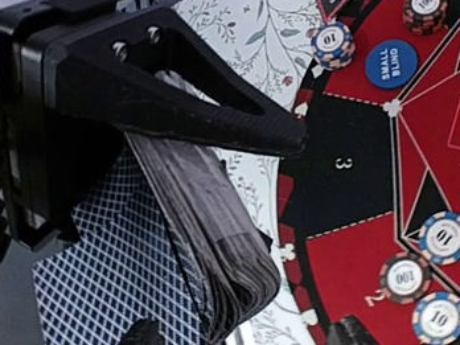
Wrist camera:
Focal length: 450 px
Find the true width of the round blue chip at pixel <393, 60>.
1. 0.05 m 2. 0.09 m
Answer: 1
How far back from the lens is the round blue chip at pixel <393, 60>?
1. 0.38 m 2. 0.76 m
Answer: 1
